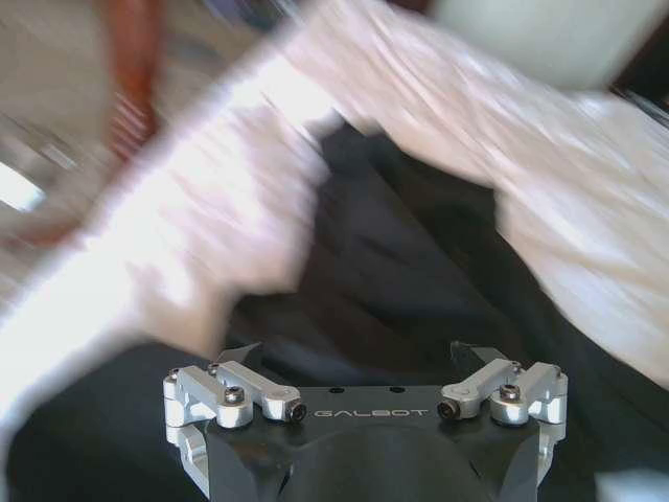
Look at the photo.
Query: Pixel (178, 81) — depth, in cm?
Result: 189.0 cm
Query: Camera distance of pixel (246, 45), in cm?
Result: 245.2 cm
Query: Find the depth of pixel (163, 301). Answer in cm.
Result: 35.1 cm
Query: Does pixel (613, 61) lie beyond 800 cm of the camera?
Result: Nope
